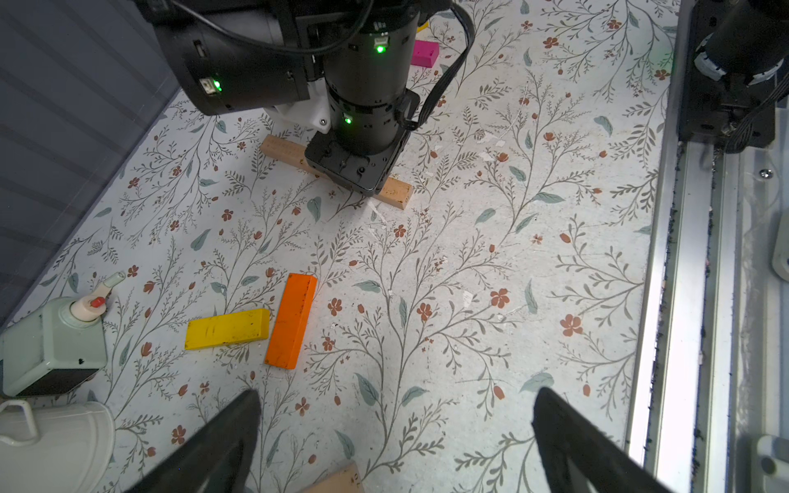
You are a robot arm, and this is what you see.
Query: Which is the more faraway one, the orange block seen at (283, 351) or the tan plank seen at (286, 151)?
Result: The tan plank.
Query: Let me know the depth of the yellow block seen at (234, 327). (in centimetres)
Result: 29.3 cm.
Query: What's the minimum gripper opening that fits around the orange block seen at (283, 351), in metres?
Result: 0.032 m.
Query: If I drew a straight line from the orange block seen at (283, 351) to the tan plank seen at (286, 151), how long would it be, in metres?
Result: 0.235 m.
